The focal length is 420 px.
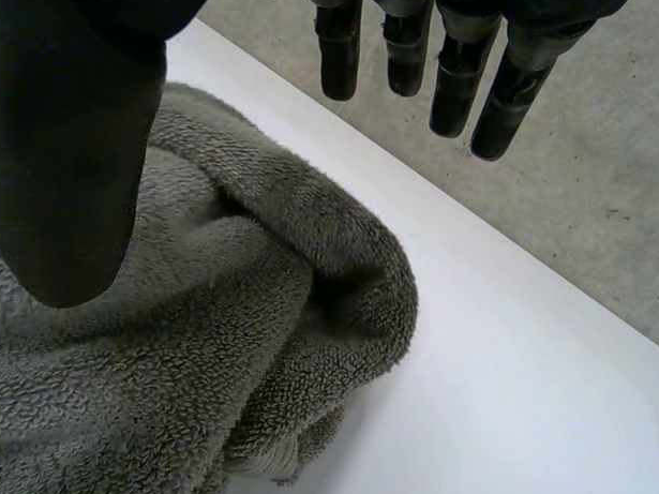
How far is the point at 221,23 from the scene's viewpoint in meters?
0.765

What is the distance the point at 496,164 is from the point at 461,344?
324 mm

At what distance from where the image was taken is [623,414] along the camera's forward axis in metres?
0.412

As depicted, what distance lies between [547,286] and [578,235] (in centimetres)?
9.2

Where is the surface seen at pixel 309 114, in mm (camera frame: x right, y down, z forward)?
(-31, -201, 638)

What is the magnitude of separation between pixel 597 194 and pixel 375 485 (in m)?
0.487

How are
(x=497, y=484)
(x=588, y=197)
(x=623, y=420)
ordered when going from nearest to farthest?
1. (x=497, y=484)
2. (x=623, y=420)
3. (x=588, y=197)

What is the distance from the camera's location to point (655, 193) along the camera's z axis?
523 millimetres

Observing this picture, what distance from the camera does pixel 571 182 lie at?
563mm

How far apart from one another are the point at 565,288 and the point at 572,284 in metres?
0.033

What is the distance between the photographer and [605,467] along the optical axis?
35.0 cm

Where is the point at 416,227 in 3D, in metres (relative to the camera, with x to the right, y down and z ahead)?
(0.102, -0.023, 0.502)

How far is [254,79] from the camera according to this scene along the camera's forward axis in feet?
2.135

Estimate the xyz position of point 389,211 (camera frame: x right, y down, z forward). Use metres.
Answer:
(0.070, -0.042, 0.499)

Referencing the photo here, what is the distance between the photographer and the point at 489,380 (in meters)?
0.364

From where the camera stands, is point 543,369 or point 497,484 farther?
point 543,369

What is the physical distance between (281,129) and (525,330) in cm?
37.0

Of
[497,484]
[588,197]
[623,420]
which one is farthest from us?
[588,197]

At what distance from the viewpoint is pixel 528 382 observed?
38.5 cm

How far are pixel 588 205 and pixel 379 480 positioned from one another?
0.477 m

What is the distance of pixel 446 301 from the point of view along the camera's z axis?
1.369ft

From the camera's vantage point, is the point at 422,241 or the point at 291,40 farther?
the point at 291,40

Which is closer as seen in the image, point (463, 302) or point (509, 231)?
point (463, 302)
